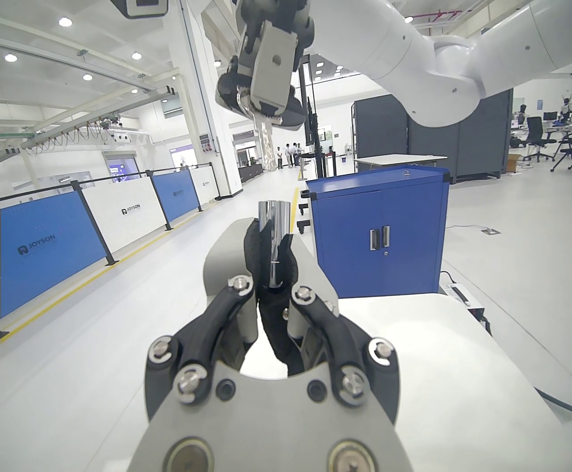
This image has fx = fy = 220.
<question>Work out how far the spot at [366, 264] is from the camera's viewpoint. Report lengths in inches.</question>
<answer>43.8</answer>
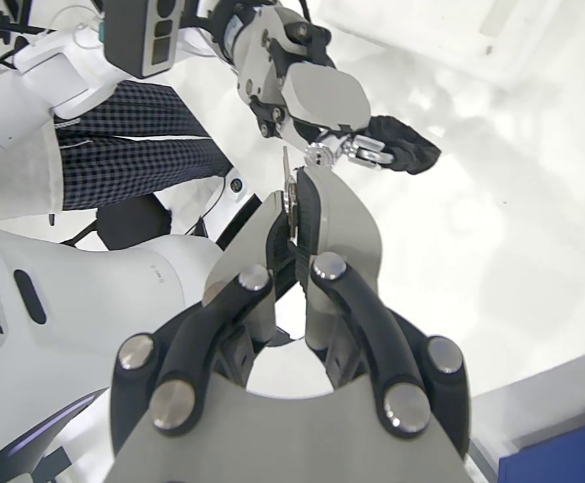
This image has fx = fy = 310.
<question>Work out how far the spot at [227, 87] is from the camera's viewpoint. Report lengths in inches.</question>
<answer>24.7</answer>
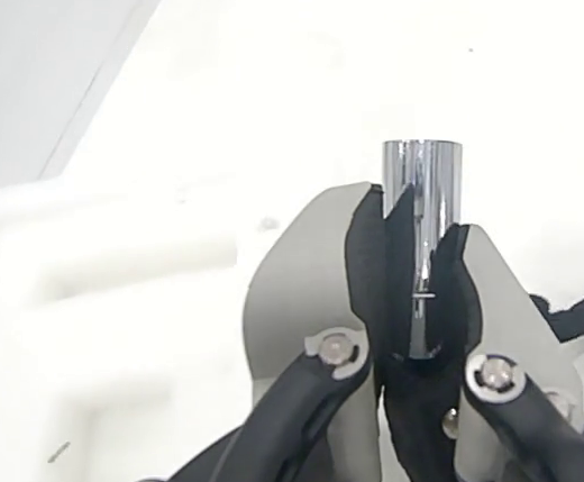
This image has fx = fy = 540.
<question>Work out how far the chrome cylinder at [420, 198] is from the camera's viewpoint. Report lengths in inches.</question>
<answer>4.7</answer>
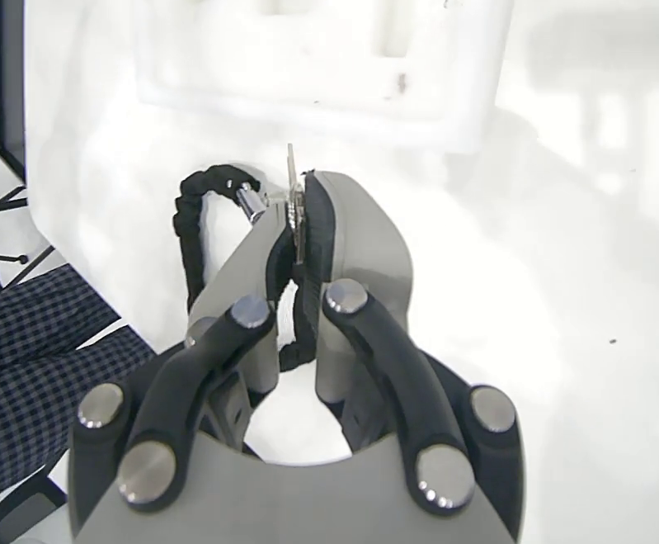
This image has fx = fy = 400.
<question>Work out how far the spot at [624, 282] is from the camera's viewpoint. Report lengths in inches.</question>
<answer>9.2</answer>
